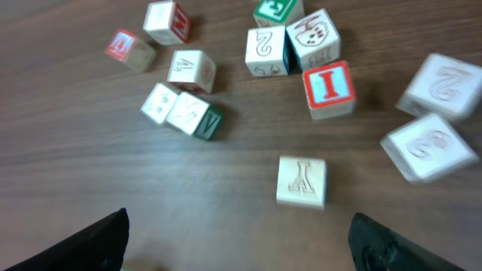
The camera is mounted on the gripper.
To aim at the green-faced cube at (193, 116), where should the TCP go, across and up or down?
You'd go 3.8cm left and 0.2cm up.
The gripper must shift which way to line up with the red-faced cube at (327, 80), left or right?
It's right for the red-faced cube at (327, 80).
distance left right from fingers to the pale cube at (427, 150)?
Around 10.9cm right.
wrist cam: the pale cube at (427, 150) above or below the jaws' center line, how far
0.5cm up.
how far forward must the claw go to be level with the green-faced cube at (193, 116)
Around 11.7cm forward.
How far away from the viewer does the red-faced cube at (327, 80) sit?
16.7cm.
